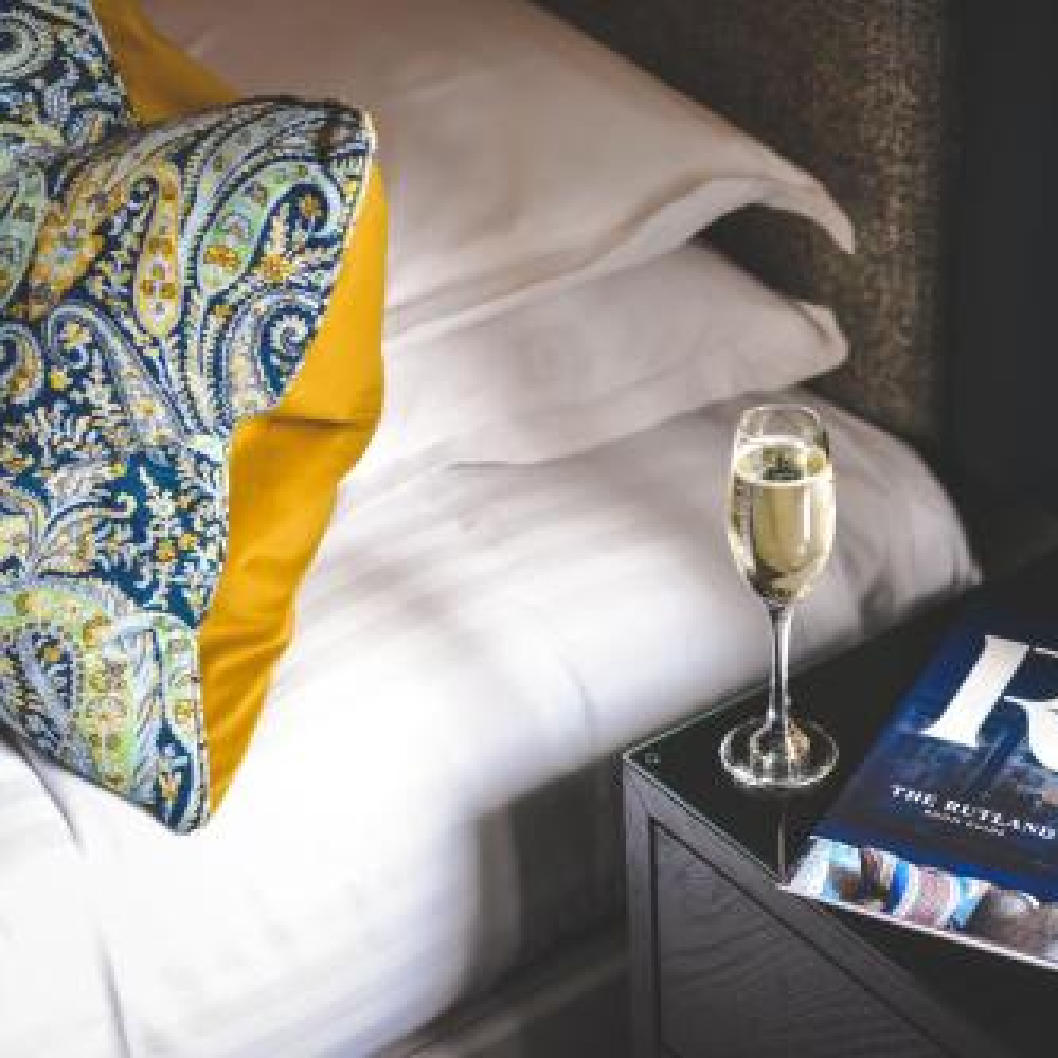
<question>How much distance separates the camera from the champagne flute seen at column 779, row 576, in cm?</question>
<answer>around 149.3 centimetres</answer>
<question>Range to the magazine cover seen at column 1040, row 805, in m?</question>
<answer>around 1.500 metres</answer>
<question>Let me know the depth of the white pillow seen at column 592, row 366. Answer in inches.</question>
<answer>around 72.3 inches</answer>
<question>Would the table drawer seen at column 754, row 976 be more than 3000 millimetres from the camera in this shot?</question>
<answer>no</answer>
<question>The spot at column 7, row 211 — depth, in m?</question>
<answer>around 1.524 metres</answer>
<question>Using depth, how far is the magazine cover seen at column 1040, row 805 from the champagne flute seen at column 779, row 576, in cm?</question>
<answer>around 18.5 centimetres</answer>
